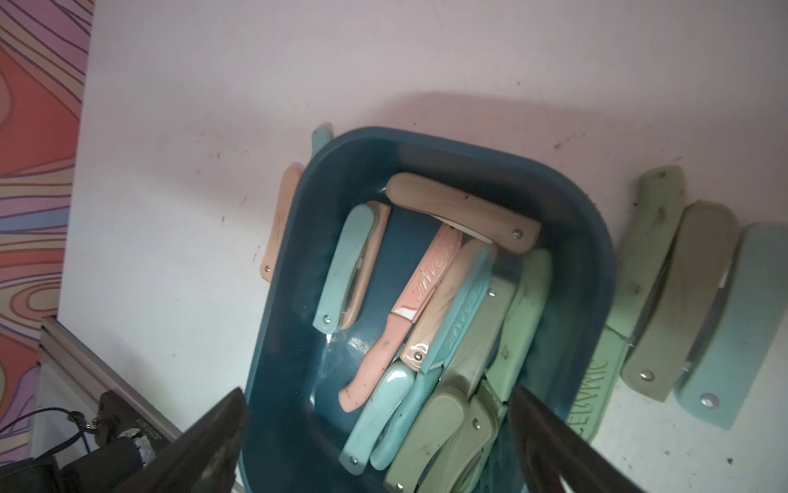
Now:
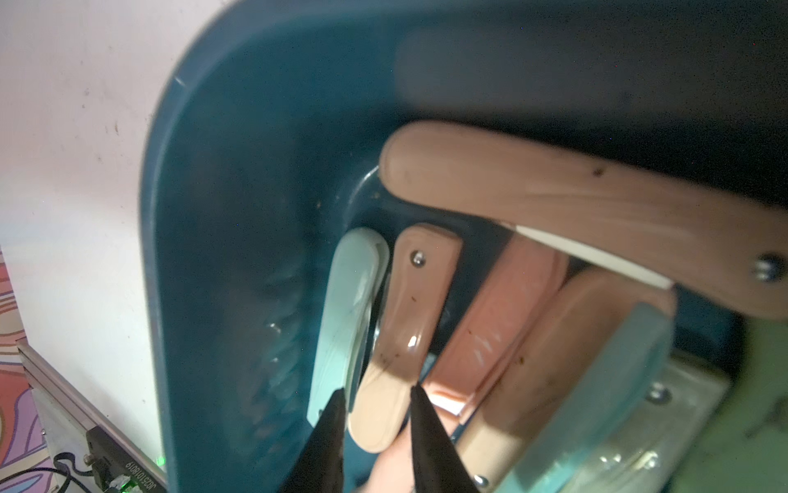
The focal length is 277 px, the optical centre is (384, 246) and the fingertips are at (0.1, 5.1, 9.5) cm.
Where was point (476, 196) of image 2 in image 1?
[424, 203]
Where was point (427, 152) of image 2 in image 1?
[407, 184]
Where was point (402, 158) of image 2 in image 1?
[396, 186]
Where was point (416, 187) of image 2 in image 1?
[400, 198]
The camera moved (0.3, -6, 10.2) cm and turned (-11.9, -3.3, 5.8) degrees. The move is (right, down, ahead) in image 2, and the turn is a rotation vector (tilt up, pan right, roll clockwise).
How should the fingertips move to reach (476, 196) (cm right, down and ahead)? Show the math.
In image 1: (424, 203)
Lens distortion: small, but non-square pixels can throw off triangulation
Estimated depth ≈ 7.7 cm
Right of the camera = (x - centre x) · depth / focal length = (476 - 384) · 7.7 / 277 = 2.6 cm
Down from the camera = (y - centre y) · depth / focal length = (196 - 246) · 7.7 / 277 = -1.4 cm
Offset = (right, down, depth) - fingertips = (2.6, -1.4, 7.7) - (0.1, 5.1, 9.5) = (2.5, -6.5, -1.8) cm
Between the fingers? no
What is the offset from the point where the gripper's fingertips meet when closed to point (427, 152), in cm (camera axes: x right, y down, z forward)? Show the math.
In image 1: (407, 184)
Lens distortion: small, but non-square pixels can throw off triangulation
Estimated depth ≈ 7.7 cm
Right of the camera ≈ 1.2 cm
Down from the camera ≈ -2.4 cm
Offset = (right, down, depth) - fingertips = (1.2, -2.4, 7.7) - (0.1, 5.1, 9.5) = (1.1, -7.5, -1.8) cm
Between the fingers? no
